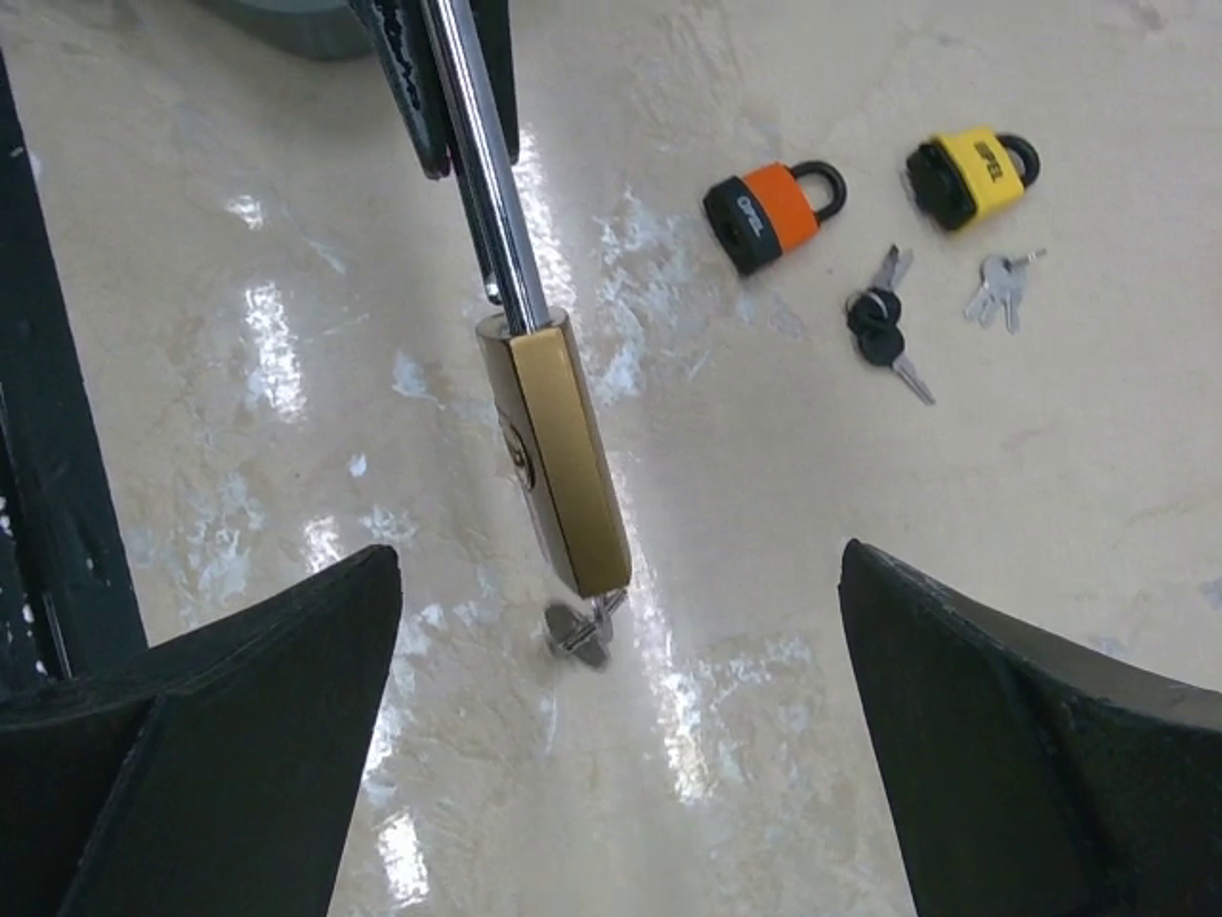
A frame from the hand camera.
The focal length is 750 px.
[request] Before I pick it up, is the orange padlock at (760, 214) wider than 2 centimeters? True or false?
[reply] True.
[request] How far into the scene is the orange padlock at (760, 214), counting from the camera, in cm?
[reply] 36 centimeters.
